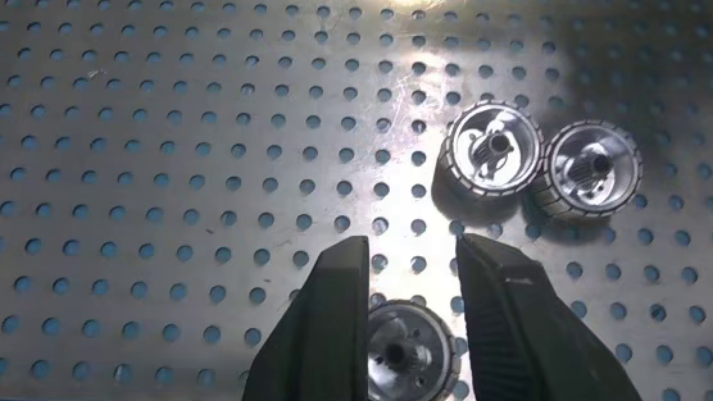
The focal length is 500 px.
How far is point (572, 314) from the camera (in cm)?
7.1
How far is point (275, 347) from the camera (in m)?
0.070
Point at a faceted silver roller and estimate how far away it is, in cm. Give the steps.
Position in the image: (591, 167)
Edge pixels: (572, 219), (610, 124)
Size in pixels = sqrt((610 - 572)^2 + (219 - 124)^2) = 102 px
Real size ≈ 4.0 cm
Depth = focal length * real size / size in pixels = 500 * 4.0 / 102 = 19.6 cm
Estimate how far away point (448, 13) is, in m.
0.234
